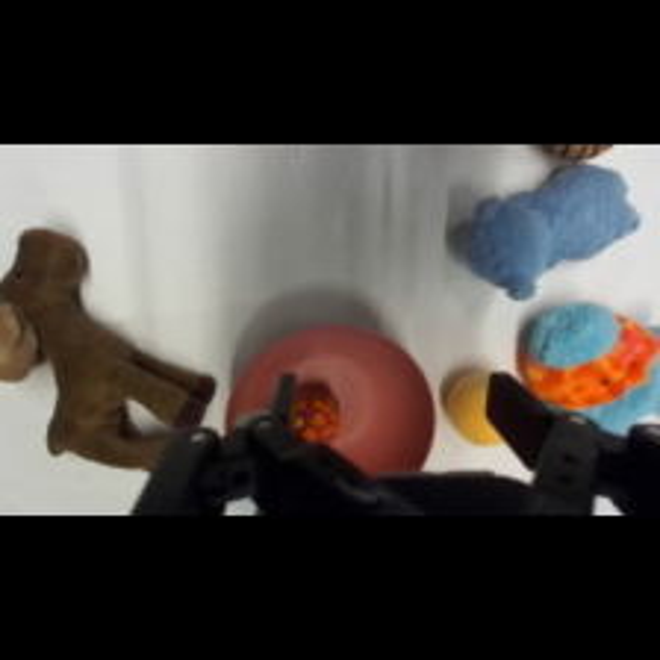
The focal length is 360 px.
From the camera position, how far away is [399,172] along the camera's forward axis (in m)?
0.318

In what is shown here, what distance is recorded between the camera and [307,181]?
12.29 inches

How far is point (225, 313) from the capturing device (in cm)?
32.8

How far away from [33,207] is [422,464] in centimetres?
39.2

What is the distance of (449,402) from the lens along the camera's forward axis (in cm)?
34.6

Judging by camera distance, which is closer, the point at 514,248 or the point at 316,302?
the point at 514,248

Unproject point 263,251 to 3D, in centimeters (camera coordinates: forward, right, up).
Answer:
(32.0, -6.1, 7.4)

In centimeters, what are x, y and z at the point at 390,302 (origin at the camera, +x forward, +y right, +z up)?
(34.1, 5.7, 3.1)

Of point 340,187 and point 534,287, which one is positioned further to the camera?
point 340,187

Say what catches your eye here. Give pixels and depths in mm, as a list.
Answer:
- red ball [313,413]: 322 mm
- pink bowl [387,387]: 338 mm

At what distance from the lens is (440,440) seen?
377 mm

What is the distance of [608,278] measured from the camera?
358 mm

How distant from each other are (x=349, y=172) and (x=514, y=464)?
1.149 ft

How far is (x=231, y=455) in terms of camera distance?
0.337 ft

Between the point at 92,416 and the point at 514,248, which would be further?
the point at 92,416

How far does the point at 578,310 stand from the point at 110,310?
416 millimetres

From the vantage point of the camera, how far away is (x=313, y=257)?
325mm

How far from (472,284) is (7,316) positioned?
384 mm
